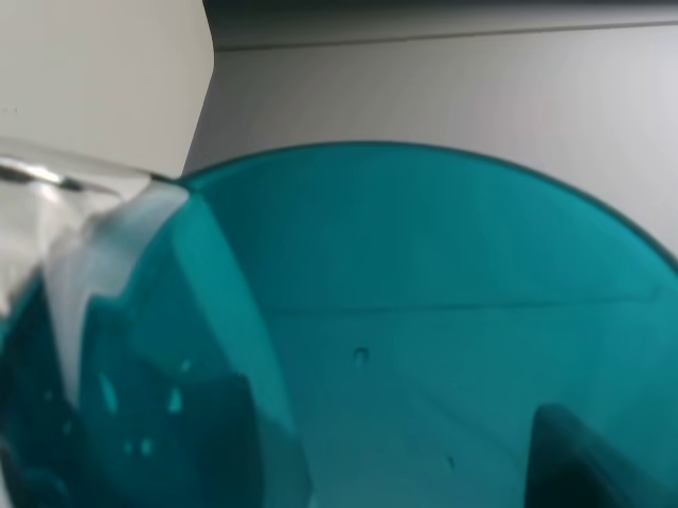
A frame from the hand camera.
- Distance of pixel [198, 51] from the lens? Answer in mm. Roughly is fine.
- 503 mm
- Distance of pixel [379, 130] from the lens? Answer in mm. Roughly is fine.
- 575 mm
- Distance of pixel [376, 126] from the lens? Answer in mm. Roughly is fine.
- 579 mm
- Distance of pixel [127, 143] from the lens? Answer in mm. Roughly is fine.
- 385 mm
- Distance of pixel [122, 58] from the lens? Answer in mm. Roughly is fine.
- 379 mm
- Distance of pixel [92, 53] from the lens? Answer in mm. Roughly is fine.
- 347 mm
